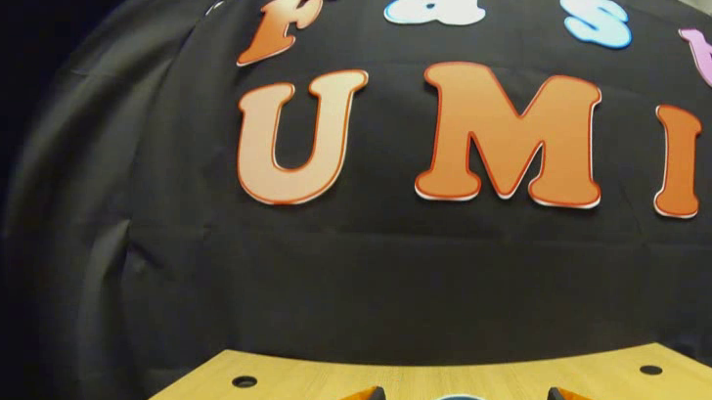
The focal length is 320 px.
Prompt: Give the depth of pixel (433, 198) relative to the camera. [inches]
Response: That's 25 inches.

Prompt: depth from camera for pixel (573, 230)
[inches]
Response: About 22 inches.

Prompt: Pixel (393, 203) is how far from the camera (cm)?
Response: About 67 centimetres.

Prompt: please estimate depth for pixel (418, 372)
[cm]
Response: It's roughly 61 centimetres from the lens.

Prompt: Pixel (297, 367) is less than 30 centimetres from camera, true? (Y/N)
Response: N

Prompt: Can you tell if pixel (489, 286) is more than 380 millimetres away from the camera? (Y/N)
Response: Y

